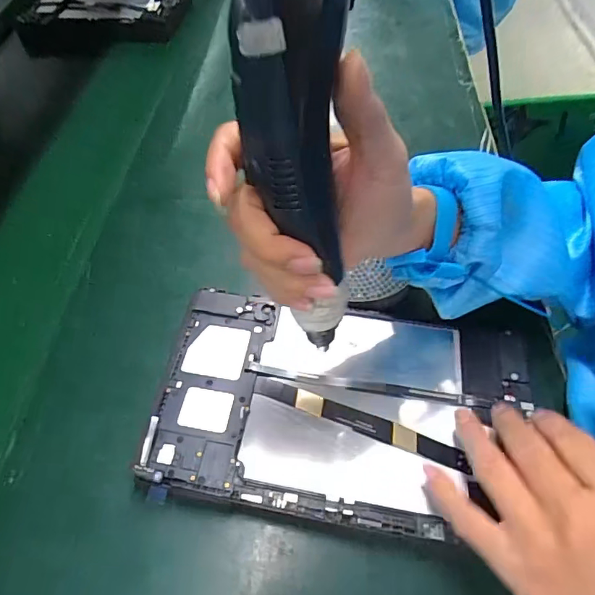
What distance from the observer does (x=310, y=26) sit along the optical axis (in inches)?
6.29

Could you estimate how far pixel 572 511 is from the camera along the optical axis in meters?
0.225

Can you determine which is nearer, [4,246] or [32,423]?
[32,423]

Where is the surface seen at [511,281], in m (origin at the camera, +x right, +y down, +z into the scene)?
(0.141, -0.011, 0.326)

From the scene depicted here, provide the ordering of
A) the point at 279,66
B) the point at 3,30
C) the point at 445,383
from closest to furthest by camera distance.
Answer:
the point at 279,66 → the point at 445,383 → the point at 3,30

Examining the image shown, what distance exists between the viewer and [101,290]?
1.305 ft

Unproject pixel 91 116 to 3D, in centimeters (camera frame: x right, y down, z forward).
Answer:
(-26.5, -23.2, 58.3)

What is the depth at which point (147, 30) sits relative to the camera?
0.655 metres

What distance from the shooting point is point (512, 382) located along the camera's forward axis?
0.332 metres

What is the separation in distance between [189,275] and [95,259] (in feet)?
0.294

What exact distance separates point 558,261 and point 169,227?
319 mm

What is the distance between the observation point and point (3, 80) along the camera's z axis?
2.491 ft

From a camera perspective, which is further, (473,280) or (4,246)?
(4,246)

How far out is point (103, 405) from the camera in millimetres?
335

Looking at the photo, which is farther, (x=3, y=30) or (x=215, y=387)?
(x=3, y=30)

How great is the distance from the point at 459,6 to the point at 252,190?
4.004ft

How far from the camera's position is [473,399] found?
1.059 feet

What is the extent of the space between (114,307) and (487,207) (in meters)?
0.290

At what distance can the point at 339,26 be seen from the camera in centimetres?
16.4

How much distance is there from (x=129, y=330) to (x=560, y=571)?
1.021 ft

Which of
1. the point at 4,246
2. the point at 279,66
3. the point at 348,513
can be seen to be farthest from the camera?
the point at 4,246

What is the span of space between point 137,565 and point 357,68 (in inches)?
11.67

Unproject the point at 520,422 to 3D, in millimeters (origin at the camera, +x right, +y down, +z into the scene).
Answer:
(123, 70, 276)
